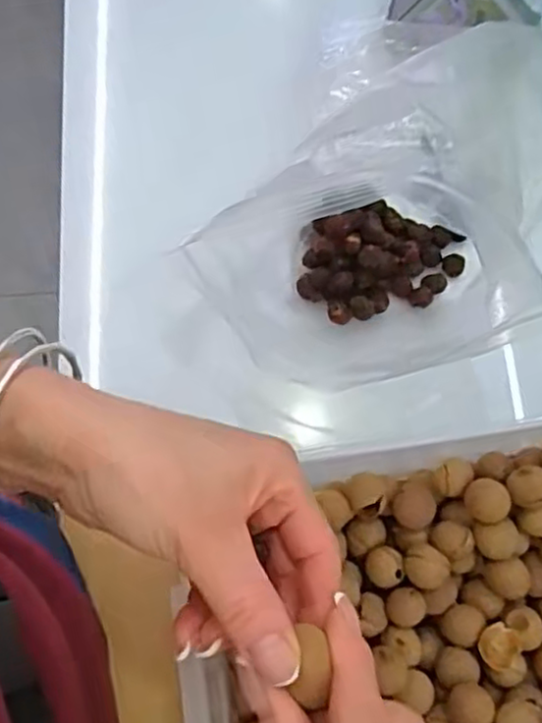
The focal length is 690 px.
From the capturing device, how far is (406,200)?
48.9 cm

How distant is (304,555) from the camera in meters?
0.26

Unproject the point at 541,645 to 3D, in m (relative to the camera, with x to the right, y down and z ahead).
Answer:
(0.157, 0.165, 0.409)

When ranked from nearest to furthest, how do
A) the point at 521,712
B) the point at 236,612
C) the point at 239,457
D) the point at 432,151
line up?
the point at 236,612, the point at 239,457, the point at 521,712, the point at 432,151

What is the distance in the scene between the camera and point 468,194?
19.00 inches

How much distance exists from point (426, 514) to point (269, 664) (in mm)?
201

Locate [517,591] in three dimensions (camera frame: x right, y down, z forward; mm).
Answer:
(142, 132, 405)

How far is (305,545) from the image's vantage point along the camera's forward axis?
0.26 meters

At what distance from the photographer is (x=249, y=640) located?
231 mm

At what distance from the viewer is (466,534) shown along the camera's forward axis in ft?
1.31

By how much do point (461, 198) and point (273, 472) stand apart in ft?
1.00

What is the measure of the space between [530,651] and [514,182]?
298mm

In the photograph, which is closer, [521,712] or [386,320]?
[521,712]

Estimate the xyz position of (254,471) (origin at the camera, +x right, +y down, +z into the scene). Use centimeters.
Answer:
(-0.6, 4.0, 25.6)

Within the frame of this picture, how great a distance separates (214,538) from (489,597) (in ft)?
0.79

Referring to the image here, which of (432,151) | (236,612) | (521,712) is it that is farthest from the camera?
(432,151)

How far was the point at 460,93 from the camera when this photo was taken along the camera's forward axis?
0.44m

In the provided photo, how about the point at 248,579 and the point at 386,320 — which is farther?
the point at 386,320

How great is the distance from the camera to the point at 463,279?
0.49m

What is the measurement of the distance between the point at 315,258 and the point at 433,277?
84mm

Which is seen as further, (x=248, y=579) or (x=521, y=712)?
(x=521, y=712)

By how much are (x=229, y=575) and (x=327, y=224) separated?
283 millimetres

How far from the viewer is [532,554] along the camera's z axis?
42.0cm
